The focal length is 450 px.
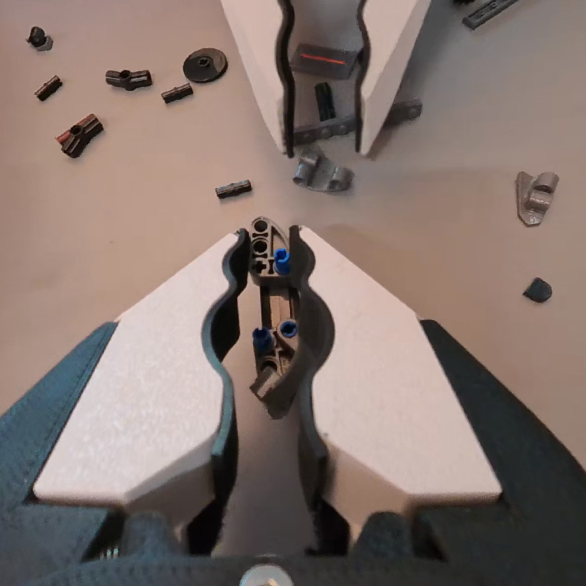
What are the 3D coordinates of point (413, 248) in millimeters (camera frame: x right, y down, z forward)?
(49, -19, 188)

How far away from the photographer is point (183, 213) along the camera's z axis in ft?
0.678

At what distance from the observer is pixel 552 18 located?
0.734ft

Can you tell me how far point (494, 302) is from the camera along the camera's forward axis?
176mm

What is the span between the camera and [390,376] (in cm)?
8.3

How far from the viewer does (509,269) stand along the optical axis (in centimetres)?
18.0

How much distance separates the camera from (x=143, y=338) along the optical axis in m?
0.089

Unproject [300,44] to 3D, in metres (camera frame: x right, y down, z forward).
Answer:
(0.004, -0.131, 0.236)

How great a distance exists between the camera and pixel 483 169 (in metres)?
0.198

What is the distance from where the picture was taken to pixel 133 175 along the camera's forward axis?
0.716 ft

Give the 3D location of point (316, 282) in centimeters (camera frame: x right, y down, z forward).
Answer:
(0.5, -0.3, 10.6)

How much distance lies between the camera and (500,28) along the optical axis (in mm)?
225
